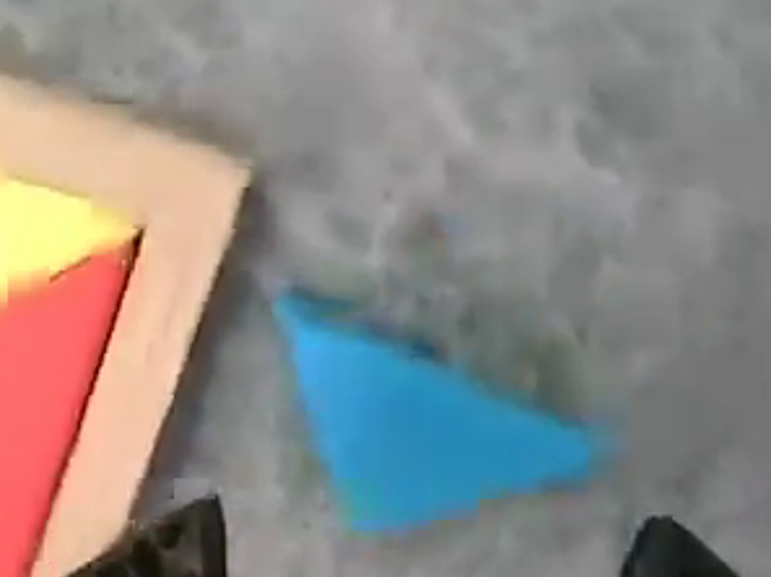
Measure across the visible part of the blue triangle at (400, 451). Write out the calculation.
True size ≈ 2.5 cm
Edge pixels: (361, 529), (446, 362)
Size in pixels = sqrt((446 - 361)^2 + (529 - 362)^2) = 187 px
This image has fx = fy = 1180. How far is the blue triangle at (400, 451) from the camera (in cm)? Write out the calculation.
Depth = focal length * true size / size in pixels = 1180 * 2.5 / 187 = 15.8 cm
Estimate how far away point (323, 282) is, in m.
0.151
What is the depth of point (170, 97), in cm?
14.3
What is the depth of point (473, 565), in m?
0.164
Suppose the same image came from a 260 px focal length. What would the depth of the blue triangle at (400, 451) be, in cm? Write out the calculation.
Depth = focal length * true size / size in pixels = 260 * 2.5 / 187 = 3.5 cm
